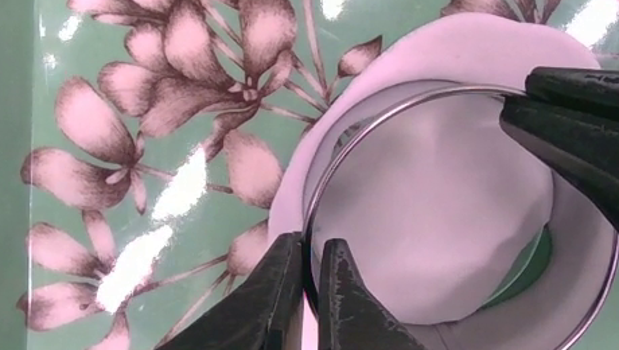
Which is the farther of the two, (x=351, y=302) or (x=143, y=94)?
(x=143, y=94)

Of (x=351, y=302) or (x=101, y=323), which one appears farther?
(x=101, y=323)

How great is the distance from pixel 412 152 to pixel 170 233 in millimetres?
75

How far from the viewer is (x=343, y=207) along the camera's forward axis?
168 millimetres

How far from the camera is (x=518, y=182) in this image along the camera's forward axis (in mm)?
170

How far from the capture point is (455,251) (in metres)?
0.175

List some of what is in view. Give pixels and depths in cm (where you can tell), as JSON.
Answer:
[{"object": "shiny metal ring cutter", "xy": [590, 300]}, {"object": "thin flat white dough wrapper", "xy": [439, 197], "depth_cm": 17.0}]

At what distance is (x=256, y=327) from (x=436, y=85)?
0.097m

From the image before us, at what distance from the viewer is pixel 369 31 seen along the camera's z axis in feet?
0.533

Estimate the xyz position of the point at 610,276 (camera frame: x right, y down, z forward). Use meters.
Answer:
(0.089, 0.030, 0.165)

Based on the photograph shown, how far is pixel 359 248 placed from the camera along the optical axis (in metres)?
0.172

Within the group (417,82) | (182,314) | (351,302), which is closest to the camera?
(351,302)

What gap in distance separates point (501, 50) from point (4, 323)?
167 mm

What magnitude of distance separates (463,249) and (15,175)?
13.2 cm

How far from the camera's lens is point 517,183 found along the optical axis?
0.171 metres

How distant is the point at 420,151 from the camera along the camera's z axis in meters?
0.166

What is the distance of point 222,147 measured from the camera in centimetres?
16.8

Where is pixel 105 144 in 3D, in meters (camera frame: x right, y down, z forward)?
(-0.057, -0.009, 0.166)
